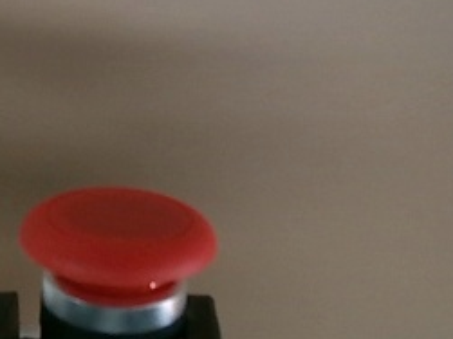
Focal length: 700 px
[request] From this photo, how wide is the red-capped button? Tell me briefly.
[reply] I'd put it at 3.9 cm.
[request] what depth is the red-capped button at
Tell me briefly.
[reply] It's roughly 13.6 cm from the lens.
